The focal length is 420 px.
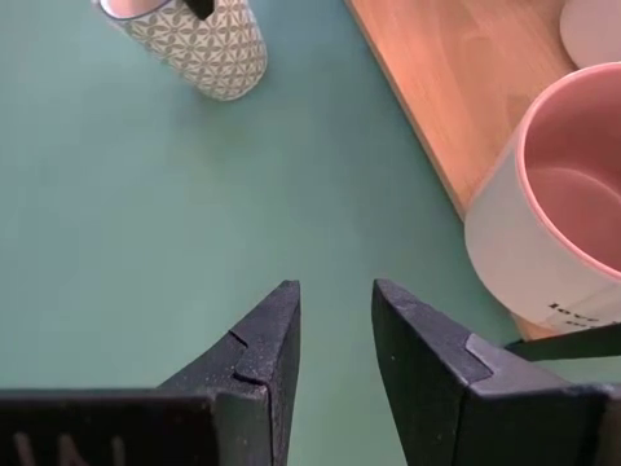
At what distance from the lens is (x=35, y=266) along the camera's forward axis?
12.98 inches

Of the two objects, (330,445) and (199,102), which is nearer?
(330,445)

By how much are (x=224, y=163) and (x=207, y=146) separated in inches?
0.91

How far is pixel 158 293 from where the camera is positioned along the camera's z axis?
0.31 meters

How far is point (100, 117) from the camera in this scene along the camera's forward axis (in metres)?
0.38

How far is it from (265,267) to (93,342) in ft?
0.45

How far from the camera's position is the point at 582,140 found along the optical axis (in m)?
0.21

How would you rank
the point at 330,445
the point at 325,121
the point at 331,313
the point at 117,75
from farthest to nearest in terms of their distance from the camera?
the point at 117,75 → the point at 325,121 → the point at 331,313 → the point at 330,445

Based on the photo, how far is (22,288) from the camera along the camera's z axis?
1.064 feet

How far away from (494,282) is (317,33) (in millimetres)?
281

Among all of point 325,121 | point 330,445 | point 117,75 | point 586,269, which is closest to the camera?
point 586,269

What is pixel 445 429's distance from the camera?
0.07 metres

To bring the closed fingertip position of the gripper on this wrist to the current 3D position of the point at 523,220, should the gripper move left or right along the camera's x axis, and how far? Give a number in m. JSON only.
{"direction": "right", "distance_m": 0.072}

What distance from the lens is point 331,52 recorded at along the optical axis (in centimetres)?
37.0

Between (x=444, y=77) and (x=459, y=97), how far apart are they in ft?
0.07

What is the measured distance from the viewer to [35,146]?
14.62 inches

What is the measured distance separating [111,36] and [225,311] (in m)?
0.30

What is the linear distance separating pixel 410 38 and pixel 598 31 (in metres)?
0.12

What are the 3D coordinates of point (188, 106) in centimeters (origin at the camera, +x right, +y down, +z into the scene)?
(-10.7, -11.0, 36.7)

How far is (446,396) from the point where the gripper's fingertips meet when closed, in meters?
0.04

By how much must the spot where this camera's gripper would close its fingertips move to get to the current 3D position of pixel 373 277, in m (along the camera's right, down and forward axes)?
(0.035, 0.013, 0.186)

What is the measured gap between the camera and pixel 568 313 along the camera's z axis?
0.588ft

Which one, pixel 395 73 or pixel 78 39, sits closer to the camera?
pixel 395 73

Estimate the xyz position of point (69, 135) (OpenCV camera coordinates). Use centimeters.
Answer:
(-21.6, -8.7, 37.2)

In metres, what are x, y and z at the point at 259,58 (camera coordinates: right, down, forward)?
(-0.040, -0.137, 0.331)

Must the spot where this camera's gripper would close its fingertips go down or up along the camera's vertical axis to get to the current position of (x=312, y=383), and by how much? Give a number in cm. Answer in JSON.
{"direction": "down", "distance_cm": 8.0}

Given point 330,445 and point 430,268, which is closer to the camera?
point 330,445
